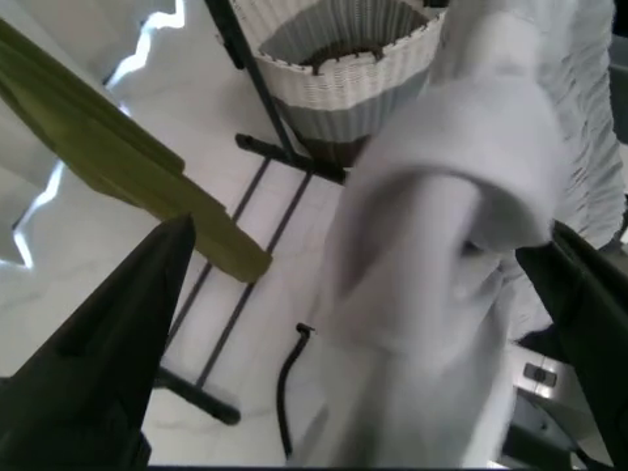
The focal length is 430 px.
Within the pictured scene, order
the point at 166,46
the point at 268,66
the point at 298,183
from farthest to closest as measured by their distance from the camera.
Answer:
the point at 166,46, the point at 298,183, the point at 268,66

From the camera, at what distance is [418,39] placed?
85.2 cm

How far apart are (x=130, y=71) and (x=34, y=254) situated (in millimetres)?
713

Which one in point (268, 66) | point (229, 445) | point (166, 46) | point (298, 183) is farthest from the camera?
point (166, 46)

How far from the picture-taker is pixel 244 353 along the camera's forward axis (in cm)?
115.9

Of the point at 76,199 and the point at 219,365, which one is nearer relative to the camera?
the point at 219,365

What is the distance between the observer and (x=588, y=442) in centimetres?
35.8

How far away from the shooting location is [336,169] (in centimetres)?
124.5

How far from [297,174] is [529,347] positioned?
3.229 ft

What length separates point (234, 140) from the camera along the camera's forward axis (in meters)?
1.379

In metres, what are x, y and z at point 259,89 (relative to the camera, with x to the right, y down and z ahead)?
(-0.118, -0.323, 0.945)

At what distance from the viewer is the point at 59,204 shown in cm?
140.9

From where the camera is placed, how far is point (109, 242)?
1344 millimetres

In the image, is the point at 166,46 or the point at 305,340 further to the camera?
the point at 166,46

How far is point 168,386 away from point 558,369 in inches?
39.98

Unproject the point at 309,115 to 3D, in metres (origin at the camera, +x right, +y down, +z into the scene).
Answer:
(-0.008, -0.277, 0.988)

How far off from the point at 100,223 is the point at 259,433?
822mm

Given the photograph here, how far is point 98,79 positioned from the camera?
1463 millimetres

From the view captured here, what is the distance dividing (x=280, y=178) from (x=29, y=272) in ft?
2.784

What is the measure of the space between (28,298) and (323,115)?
107.4cm

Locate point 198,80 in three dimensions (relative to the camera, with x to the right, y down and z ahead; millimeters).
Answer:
(-399, -539, 1485)

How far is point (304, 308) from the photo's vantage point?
45.91 inches

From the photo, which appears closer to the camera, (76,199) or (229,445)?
(229,445)
